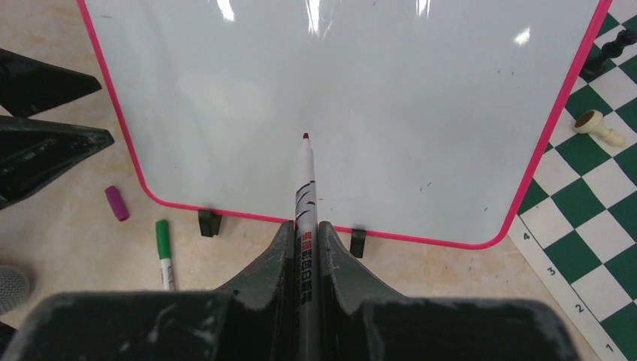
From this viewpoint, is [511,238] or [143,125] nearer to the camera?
[143,125]

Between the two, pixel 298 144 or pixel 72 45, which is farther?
pixel 72 45

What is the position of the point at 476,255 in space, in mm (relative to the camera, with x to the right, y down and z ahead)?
(153, 70, 313)

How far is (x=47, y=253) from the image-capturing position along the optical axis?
0.364 meters

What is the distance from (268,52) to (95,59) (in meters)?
0.326

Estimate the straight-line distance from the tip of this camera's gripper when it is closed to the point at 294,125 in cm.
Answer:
13.1

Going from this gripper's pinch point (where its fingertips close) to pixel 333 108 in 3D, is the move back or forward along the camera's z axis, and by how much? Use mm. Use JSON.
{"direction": "forward", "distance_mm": 98}

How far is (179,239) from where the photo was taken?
350 millimetres

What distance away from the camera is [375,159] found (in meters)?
0.265

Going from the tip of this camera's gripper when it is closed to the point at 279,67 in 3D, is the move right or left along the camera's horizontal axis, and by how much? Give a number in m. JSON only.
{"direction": "left", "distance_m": 0.025}

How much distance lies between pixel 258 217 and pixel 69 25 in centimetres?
39.4

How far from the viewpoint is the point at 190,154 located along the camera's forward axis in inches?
11.68

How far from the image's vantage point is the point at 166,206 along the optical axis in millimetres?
340

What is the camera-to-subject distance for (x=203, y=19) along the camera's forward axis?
23.0cm

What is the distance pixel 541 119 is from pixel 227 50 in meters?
0.229

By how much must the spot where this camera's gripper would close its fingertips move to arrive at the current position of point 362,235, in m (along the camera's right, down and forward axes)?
(0.044, 0.028, 0.152)

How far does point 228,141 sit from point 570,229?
330mm

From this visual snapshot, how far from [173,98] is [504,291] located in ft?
1.126

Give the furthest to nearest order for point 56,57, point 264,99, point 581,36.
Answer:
1. point 56,57
2. point 264,99
3. point 581,36

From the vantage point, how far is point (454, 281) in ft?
1.015

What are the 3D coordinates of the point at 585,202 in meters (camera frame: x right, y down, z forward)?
(0.259, 0.019, 0.312)

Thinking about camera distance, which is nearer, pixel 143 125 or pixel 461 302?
pixel 461 302

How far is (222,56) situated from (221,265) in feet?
0.681

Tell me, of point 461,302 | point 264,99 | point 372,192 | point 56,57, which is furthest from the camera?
point 56,57

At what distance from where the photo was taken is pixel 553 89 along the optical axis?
21.1 centimetres

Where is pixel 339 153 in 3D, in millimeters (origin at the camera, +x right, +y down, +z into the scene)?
(17, -24, 267)

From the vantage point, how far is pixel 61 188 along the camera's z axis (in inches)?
15.03
